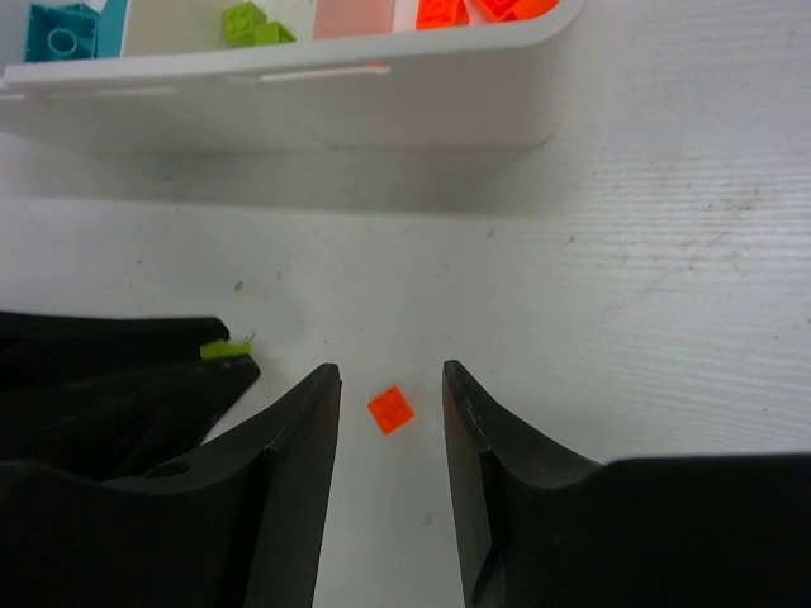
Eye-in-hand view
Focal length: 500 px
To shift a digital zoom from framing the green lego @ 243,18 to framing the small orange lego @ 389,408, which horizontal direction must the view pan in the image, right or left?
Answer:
Right.
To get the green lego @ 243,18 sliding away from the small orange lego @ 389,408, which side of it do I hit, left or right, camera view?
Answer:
Right.
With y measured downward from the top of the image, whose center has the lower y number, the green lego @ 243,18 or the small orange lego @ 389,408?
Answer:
The green lego.
